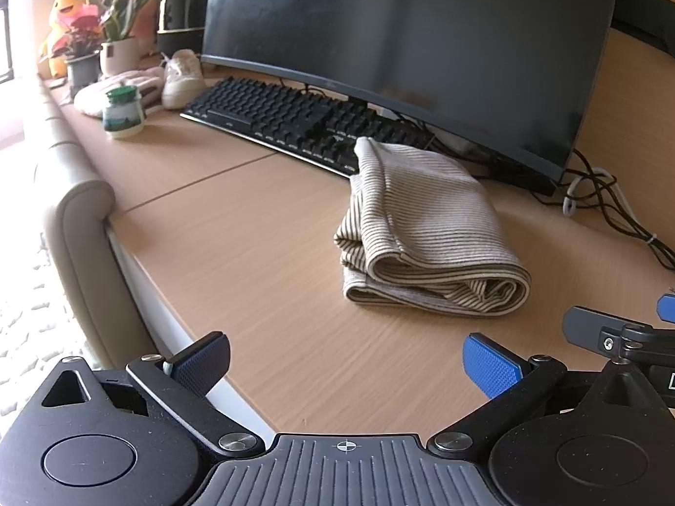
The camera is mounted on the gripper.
In a camera frame with z pointing forward, is the z-offset from the curved monitor to the shoe positive or negative? Answer: positive
If someone meant to list the shoe and the curved monitor from left to right but mistakenly went right to left, which would they name first, the curved monitor or the shoe? Answer: the curved monitor
If a line-scan sensor read this frame column by column starting from the left edge, which would it capture first, the curved monitor or the shoe? Answer: the shoe
To slide the green-lidded jar away from the centre of the photo, which side of it should you push on, right or left? Answer: right
